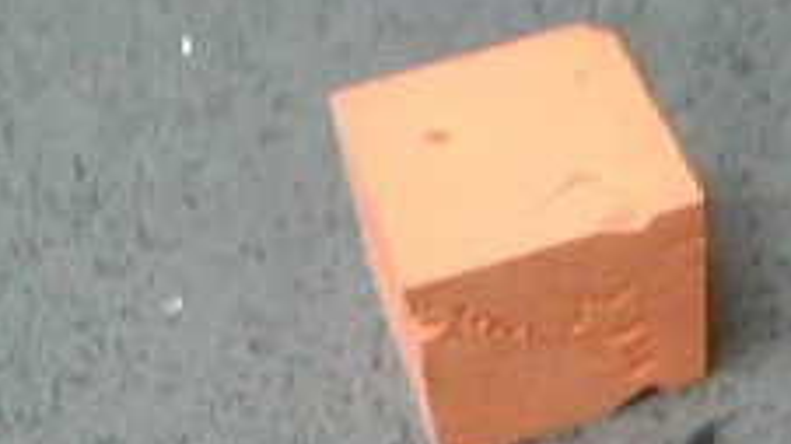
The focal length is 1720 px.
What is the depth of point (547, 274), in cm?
33.7
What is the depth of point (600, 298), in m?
0.35
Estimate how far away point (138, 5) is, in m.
0.48
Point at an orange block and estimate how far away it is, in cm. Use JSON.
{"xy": [533, 211], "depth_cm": 33.8}
